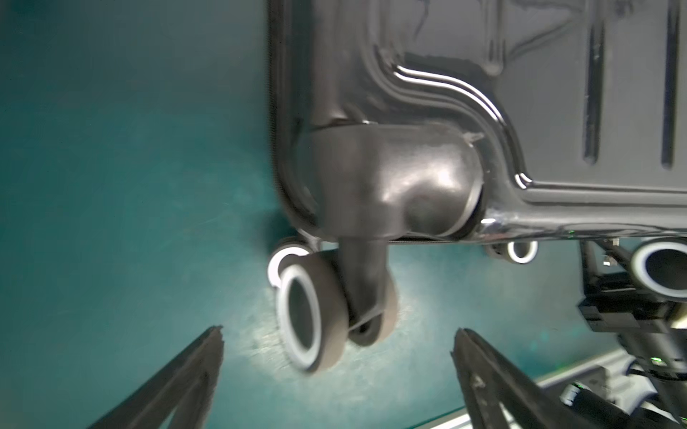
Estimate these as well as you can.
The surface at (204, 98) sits 0.266 metres from the camera.
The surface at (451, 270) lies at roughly 0.363 metres from the camera.
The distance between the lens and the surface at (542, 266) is 0.416 metres.
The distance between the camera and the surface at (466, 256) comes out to 0.369 metres.
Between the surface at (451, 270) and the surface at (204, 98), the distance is 0.388 metres.
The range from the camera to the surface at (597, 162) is 0.137 metres.
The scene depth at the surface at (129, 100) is 0.247 metres.
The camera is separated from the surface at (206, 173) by 0.268 metres.
